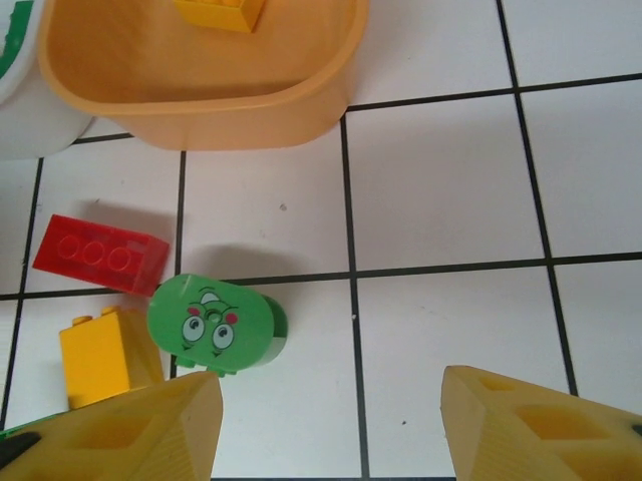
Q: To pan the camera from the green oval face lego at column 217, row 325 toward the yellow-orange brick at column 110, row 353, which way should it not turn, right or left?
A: right
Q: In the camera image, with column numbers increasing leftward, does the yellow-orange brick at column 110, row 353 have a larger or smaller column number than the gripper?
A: larger
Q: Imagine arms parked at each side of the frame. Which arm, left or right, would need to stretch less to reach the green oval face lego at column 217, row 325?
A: left
